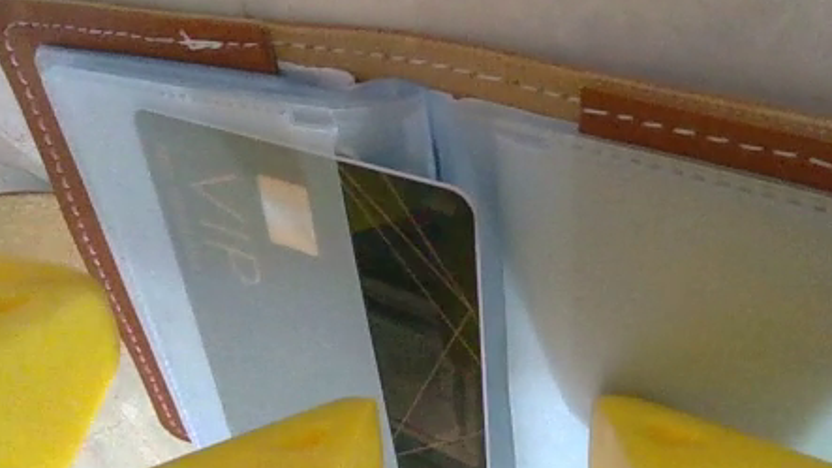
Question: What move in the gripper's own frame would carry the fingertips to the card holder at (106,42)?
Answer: The hand-frame displacement from the fingertips to the card holder at (106,42) is 5.6 centimetres left, 4.0 centimetres up and 3.7 centimetres forward.

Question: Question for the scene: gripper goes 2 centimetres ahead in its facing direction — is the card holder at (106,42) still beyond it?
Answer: yes

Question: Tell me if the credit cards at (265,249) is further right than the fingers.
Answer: no

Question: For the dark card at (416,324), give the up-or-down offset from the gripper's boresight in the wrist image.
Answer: In the gripper's own frame, the dark card at (416,324)'s up/down displacement from the approach line is 1.1 centimetres up.

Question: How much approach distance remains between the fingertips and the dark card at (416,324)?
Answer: The dark card at (416,324) lies ahead of the gripper tips, along the gripper axis, by 0.8 centimetres.

